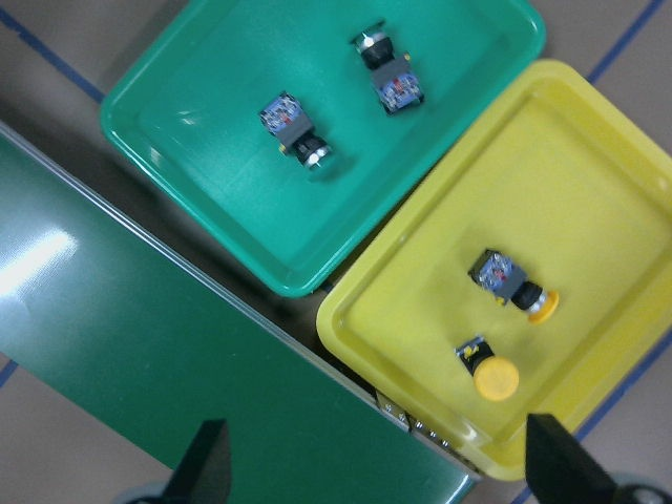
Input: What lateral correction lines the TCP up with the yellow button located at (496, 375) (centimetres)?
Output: right by 11.9 centimeters
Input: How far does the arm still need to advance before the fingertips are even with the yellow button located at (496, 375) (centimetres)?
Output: 24.2 centimeters
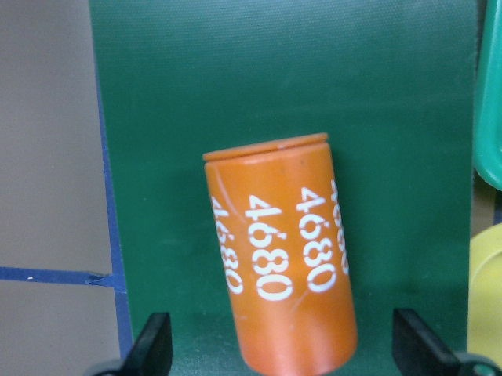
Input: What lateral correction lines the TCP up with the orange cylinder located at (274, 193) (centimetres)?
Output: left by 0.5 centimeters
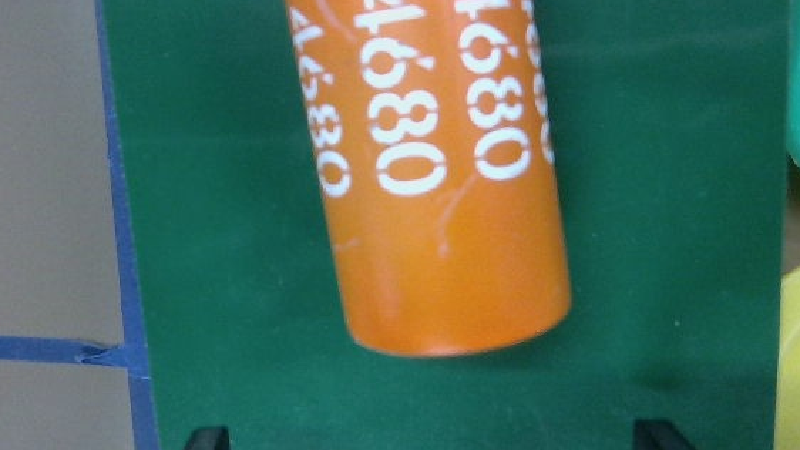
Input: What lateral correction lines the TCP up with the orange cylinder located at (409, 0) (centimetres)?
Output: left by 0.7 centimeters
